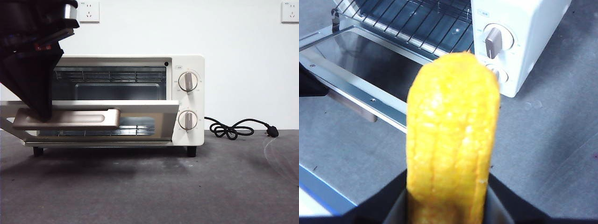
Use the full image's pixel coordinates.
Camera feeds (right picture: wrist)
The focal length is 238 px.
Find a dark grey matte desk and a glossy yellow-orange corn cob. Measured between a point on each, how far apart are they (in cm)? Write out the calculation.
Dark grey matte desk: pixel (558, 137), depth ≈ 37.2 cm
Glossy yellow-orange corn cob: pixel (451, 154), depth ≈ 8.9 cm
Difference across the image ≈ 17.2 cm
Depth difference = 37.2 − 8.9 = 28.3 cm
Straight-line distance = √(difference across the image² + depth difference²) = √(17.2² + 28.3²) = 33.1 cm
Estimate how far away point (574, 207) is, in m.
0.335
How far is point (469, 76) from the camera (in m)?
0.088
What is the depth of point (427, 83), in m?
0.087
